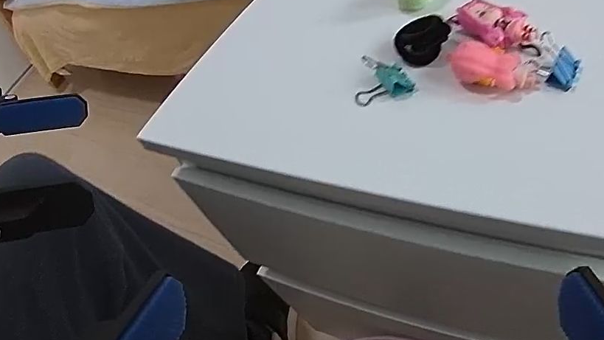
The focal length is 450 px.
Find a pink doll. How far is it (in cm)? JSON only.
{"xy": [476, 64], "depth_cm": 24.7}
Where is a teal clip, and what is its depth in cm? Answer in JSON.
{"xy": [394, 81], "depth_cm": 26.9}
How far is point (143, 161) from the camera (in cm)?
106.3
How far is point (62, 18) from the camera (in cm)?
103.6
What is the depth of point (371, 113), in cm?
26.7
